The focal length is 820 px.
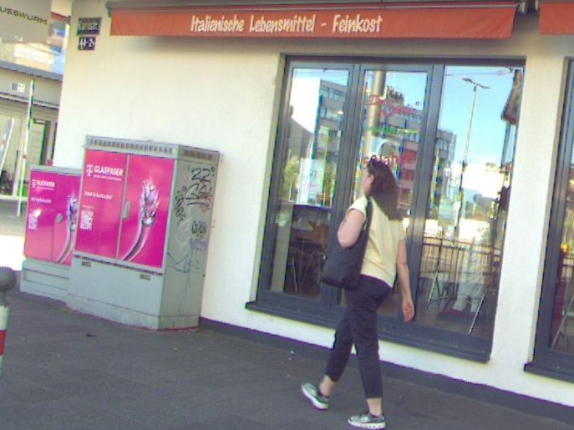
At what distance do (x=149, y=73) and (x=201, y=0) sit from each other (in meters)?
1.18

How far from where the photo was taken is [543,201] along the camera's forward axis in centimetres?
617

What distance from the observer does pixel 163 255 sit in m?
8.29

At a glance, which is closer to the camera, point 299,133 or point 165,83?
point 299,133

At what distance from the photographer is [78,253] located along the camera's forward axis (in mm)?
9186

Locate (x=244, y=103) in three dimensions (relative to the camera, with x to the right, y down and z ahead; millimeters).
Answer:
(-381, -1058, 8485)

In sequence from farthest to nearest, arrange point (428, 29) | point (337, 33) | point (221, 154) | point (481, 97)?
point (481, 97)
point (221, 154)
point (337, 33)
point (428, 29)

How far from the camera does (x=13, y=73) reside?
28.9 metres

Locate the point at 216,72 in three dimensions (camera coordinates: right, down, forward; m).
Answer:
(-0.66, -1.39, 8.77)

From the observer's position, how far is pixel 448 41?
6607 millimetres

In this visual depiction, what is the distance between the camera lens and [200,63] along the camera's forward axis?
8.94 m

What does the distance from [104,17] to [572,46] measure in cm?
581

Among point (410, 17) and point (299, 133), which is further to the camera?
point (299, 133)

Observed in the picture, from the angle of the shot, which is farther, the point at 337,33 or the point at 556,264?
the point at 337,33

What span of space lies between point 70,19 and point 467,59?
6555mm

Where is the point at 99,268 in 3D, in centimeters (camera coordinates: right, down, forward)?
(-179, 52, 890)

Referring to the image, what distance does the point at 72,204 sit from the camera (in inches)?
374

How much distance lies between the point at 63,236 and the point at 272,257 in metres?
2.62

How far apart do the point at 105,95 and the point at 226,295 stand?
2.84 meters

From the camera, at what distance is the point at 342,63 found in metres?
7.67

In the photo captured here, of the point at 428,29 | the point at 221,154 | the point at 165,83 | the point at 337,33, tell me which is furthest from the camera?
the point at 165,83

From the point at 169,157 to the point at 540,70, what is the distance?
369cm

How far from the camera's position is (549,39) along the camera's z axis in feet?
20.3
